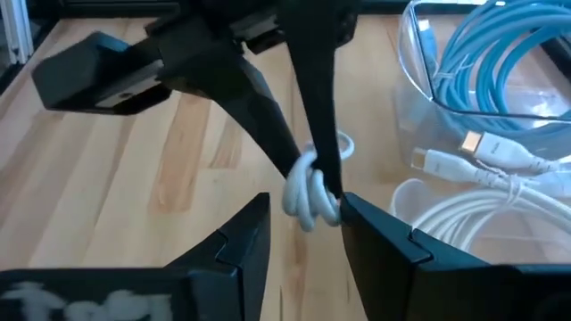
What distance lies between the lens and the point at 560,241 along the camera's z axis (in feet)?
0.83

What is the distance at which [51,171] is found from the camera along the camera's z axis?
1.004 feet

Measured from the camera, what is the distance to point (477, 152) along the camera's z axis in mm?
207

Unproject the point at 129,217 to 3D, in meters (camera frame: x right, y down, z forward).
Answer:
(-0.148, 0.055, 0.276)

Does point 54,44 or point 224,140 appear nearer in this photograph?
point 224,140

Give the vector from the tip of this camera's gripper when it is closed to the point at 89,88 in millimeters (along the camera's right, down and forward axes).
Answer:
(-85, -46, 1)

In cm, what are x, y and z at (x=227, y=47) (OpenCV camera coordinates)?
(-2.0, -3.9, 10.2)

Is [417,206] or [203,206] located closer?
[417,206]

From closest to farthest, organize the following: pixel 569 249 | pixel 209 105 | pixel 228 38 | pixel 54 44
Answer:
pixel 228 38, pixel 569 249, pixel 209 105, pixel 54 44

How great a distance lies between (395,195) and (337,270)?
0.09 meters

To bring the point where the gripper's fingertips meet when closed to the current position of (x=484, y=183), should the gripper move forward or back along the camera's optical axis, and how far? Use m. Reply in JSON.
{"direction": "forward", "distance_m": 0.082}

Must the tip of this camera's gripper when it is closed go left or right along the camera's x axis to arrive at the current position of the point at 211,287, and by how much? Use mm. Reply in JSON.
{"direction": "left", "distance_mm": 21}

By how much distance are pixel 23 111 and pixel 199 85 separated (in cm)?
38.5

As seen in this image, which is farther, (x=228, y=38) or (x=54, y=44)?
(x=54, y=44)

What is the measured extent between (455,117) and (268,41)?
6.13 inches

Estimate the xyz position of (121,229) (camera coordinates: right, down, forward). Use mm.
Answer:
(-152, 66, 269)

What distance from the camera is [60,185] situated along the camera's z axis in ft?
0.97

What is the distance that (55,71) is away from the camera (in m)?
0.11

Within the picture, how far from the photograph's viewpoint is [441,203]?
0.657 ft

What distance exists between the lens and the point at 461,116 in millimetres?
210

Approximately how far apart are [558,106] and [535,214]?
24.7 cm

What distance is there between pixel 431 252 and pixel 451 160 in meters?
0.16

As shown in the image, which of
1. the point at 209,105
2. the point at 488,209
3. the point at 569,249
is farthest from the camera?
the point at 209,105

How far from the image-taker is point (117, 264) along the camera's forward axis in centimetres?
25.1

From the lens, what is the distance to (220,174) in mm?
300

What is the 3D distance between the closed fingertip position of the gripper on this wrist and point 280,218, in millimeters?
167

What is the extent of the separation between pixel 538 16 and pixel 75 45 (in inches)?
13.10
